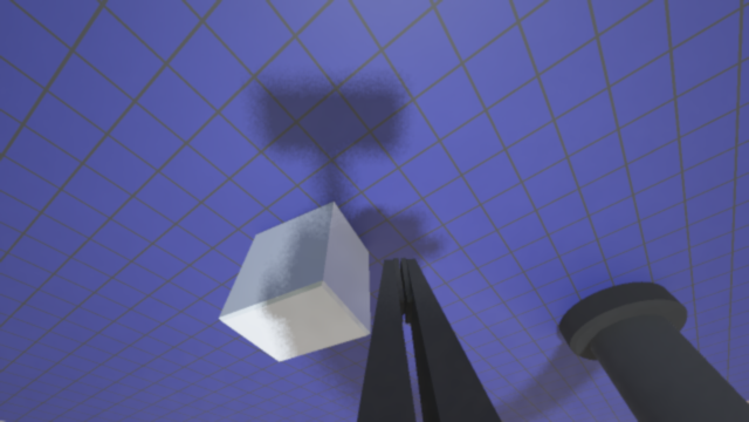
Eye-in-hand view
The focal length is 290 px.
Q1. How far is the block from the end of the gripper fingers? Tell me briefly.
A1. Looks like 4.8 centimetres.

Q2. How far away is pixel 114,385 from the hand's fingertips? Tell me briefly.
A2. 37.8 centimetres in a straight line.

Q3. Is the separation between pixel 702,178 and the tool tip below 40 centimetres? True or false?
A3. true

